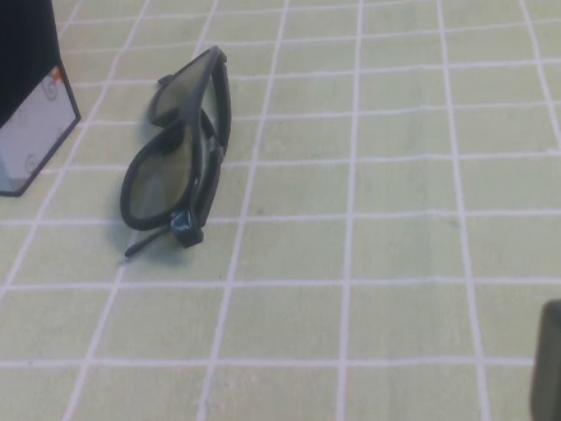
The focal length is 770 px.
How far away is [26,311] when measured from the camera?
1.091 feet

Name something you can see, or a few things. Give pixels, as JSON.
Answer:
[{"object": "glasses", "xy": [180, 152]}]

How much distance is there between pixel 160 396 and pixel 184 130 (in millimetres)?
135

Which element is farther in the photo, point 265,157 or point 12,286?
point 265,157

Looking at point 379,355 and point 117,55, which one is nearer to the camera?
point 379,355

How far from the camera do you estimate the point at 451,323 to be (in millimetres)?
297

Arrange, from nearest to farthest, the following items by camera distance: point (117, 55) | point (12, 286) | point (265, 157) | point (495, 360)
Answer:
1. point (495, 360)
2. point (12, 286)
3. point (265, 157)
4. point (117, 55)

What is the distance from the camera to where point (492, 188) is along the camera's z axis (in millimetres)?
352

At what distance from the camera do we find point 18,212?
38.4cm

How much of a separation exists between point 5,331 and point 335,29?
0.268 m

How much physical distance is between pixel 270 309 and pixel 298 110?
142 millimetres

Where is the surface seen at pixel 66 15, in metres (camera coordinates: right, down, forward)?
(-0.146, -0.133, 0.541)

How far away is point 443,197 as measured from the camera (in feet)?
1.155

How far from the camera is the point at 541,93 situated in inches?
15.82

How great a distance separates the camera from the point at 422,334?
0.295 m

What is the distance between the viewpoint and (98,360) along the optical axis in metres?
0.307

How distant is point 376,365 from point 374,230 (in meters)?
0.074

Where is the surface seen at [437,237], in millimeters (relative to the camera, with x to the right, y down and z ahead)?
(68, 12, 333)
